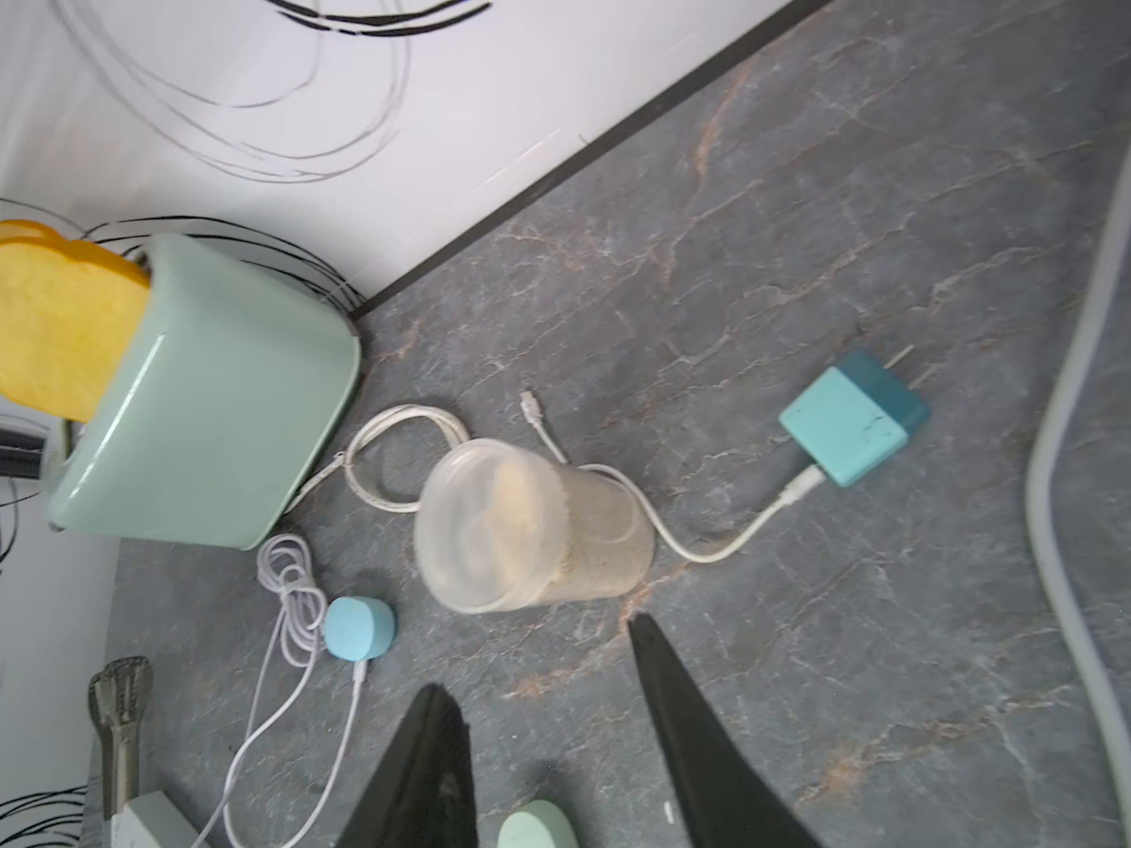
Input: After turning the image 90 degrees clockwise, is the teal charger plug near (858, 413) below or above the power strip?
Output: Below
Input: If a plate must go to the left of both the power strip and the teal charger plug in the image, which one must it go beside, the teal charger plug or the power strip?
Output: The power strip
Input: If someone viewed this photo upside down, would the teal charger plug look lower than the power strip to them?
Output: Yes
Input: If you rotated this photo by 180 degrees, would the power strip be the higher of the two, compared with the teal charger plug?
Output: Yes
